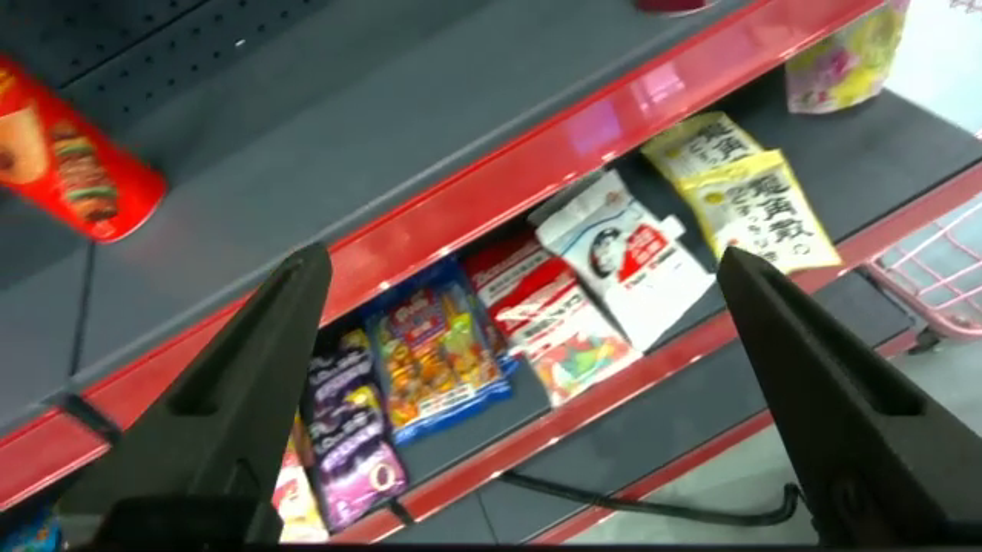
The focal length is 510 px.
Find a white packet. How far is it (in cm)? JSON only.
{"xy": [619, 246], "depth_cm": 66.4}
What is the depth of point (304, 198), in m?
0.322
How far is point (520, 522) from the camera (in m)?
0.956
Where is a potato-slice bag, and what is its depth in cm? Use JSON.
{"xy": [744, 198], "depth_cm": 66.8}
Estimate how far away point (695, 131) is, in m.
0.754
